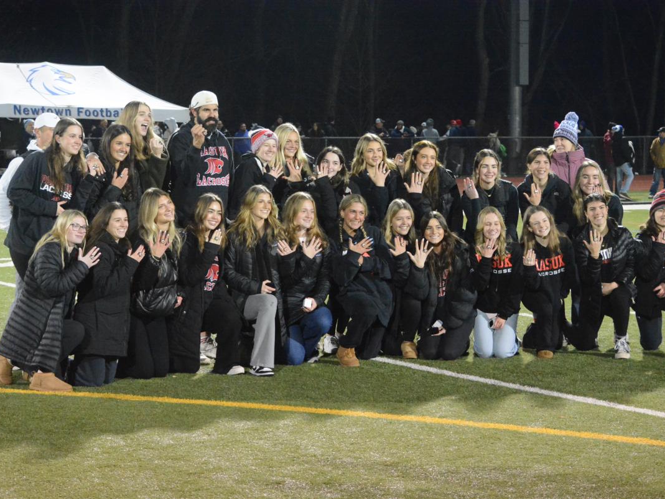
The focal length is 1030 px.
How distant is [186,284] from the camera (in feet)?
23.2

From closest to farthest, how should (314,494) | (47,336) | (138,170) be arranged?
(314,494) → (47,336) → (138,170)

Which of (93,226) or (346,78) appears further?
(346,78)

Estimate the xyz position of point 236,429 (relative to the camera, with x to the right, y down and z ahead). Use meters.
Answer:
(-0.54, 1.01, 5.76)

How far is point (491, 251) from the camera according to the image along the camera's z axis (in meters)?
7.58

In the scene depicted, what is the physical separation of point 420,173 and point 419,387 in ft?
6.70

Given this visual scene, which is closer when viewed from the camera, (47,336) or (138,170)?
(47,336)

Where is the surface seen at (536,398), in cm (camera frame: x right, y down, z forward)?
(128, 94, 647)

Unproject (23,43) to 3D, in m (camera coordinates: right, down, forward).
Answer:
(-12.11, -8.05, 40.21)

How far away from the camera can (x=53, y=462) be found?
5113mm

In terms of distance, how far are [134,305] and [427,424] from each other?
7.31 feet

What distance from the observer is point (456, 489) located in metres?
4.75

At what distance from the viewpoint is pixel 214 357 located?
7.70 meters

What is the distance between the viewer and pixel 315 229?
24.6ft

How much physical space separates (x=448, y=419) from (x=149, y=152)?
3.19m

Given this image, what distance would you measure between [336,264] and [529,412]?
1983 mm

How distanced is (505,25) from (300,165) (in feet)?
124

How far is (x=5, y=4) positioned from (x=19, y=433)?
3648cm

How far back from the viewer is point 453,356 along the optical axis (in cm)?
763

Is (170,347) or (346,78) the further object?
(346,78)

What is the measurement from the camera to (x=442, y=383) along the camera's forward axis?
689cm

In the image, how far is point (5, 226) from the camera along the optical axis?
7422mm

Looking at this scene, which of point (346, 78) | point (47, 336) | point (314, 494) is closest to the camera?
point (314, 494)
